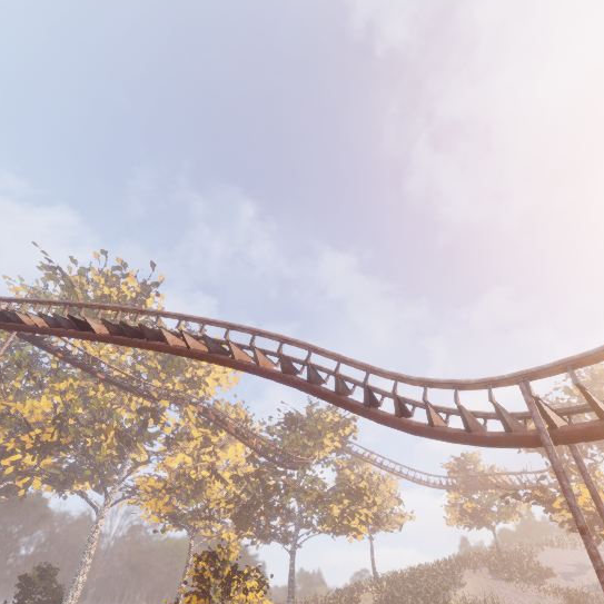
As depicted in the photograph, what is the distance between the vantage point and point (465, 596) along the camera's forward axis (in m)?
33.9

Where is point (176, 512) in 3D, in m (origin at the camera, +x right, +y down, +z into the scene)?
(-13.53, 22.90, 39.80)

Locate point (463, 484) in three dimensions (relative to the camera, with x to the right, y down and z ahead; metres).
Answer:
(20.39, 23.08, 44.39)

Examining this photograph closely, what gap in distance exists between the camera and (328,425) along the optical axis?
37.4 metres

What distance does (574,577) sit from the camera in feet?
115

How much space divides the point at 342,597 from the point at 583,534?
4558 cm

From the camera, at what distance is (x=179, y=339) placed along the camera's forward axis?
514 inches

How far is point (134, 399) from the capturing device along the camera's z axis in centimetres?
4703

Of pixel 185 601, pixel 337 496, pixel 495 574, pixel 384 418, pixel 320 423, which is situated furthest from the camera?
pixel 495 574

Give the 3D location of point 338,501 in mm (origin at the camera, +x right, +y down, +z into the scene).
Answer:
(3638, 19363, 34749)

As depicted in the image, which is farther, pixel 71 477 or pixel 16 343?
pixel 16 343

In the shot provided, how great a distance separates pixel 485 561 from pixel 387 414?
1905 inches

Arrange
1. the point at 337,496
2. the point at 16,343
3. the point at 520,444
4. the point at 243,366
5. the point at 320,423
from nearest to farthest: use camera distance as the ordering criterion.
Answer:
the point at 520,444, the point at 243,366, the point at 337,496, the point at 320,423, the point at 16,343

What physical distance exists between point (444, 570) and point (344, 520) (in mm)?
18950

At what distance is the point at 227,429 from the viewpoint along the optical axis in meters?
34.8

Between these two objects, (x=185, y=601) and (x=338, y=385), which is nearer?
(x=338, y=385)

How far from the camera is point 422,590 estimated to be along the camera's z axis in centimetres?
3689

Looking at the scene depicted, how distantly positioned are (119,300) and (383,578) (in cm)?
4790

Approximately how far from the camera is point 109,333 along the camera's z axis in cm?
1370

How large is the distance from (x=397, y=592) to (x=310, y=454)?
1801 centimetres

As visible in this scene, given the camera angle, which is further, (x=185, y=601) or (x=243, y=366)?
(x=185, y=601)

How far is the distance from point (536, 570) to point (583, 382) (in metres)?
27.2

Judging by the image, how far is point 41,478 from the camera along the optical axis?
130ft
